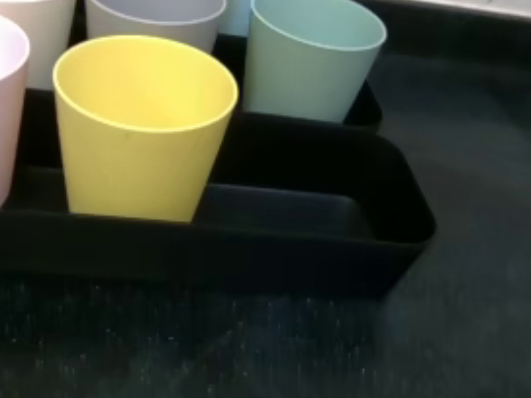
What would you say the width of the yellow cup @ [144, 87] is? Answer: 6.4 cm
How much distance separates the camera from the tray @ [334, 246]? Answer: 28.0 cm
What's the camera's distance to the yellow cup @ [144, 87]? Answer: 29.9 cm
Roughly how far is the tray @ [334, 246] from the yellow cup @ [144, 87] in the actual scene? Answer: 11.3 cm
